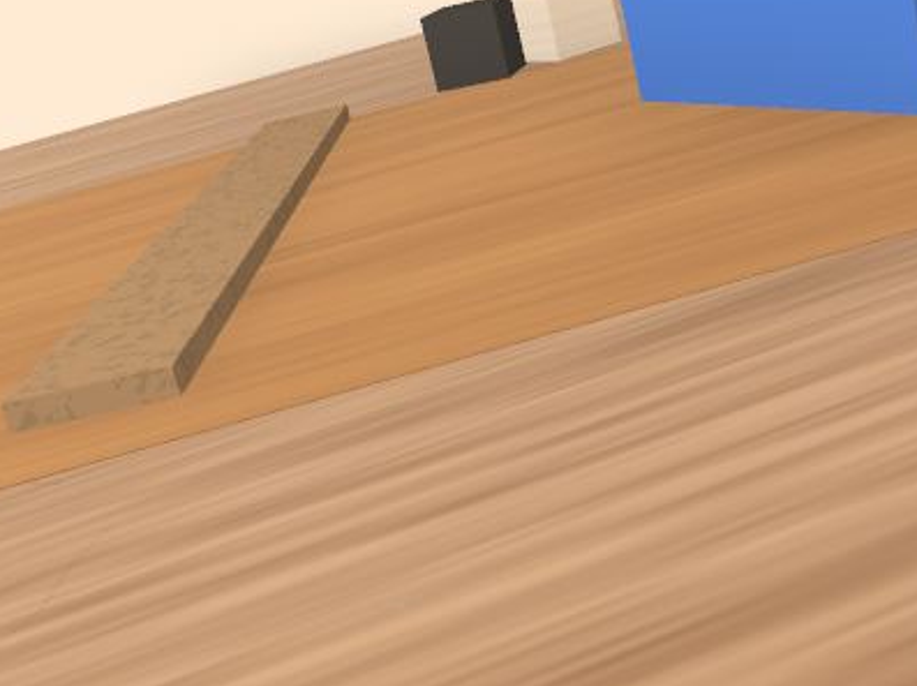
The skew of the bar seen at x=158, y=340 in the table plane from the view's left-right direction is 89 degrees.
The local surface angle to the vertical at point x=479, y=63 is 0 degrees.
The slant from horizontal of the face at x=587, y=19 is 90 degrees.
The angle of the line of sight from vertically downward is 73 degrees.
